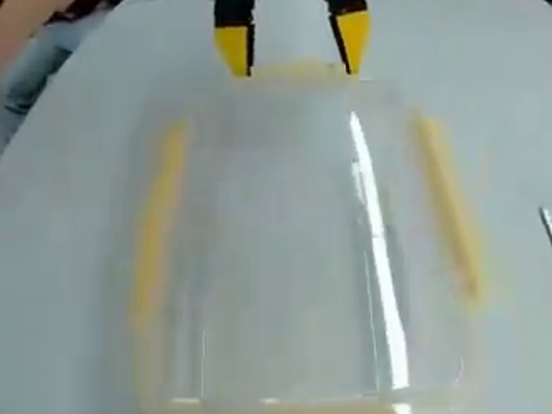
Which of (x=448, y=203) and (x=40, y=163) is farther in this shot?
(x=40, y=163)

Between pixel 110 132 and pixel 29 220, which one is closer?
pixel 29 220

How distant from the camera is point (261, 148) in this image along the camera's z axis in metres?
0.285

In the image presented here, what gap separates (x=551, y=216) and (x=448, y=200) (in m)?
0.105

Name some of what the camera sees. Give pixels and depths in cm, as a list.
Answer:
- lid (301, 236): 23.3 cm

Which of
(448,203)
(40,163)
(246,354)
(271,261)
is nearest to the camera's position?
(246,354)

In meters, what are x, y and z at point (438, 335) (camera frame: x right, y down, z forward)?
(0.099, 0.075, 0.186)

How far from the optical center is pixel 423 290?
20.5cm

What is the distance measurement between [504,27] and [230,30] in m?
0.586

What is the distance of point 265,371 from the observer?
167 mm

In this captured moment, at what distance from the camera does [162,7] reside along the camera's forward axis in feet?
1.767

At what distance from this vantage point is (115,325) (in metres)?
0.202

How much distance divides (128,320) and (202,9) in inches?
19.70

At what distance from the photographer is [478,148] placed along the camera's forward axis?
0.283 metres

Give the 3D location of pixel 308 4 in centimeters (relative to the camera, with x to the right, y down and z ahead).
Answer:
(4.1, -32.7, 48.9)

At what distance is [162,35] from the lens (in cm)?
45.0

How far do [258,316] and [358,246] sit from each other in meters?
0.082

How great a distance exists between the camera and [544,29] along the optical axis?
0.549 metres
